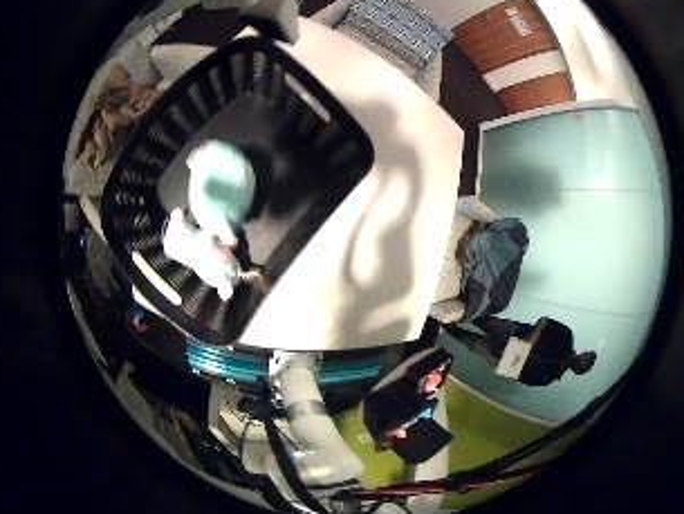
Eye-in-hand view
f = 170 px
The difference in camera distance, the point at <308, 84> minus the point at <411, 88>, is -6.4 in.
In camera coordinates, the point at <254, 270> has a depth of 11.6 in.
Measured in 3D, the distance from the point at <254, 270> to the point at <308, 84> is 12.4 in.
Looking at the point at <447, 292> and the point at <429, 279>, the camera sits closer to the point at <429, 279>.
